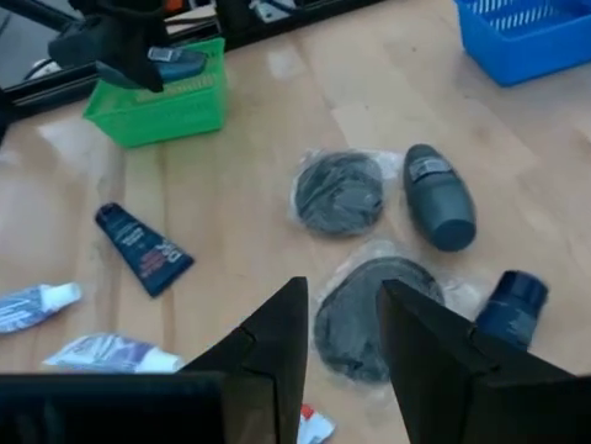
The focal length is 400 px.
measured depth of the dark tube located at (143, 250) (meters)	0.35
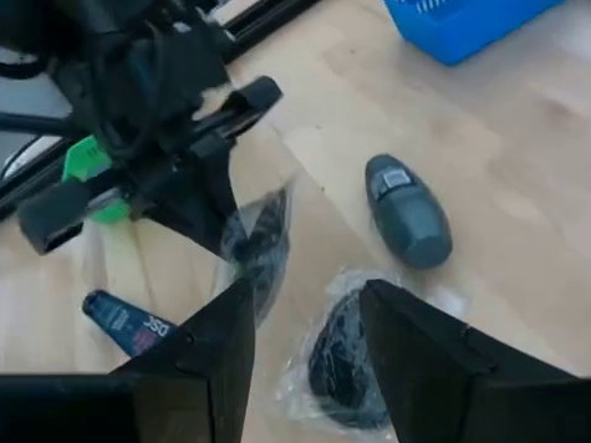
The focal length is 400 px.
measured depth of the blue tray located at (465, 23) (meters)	0.36
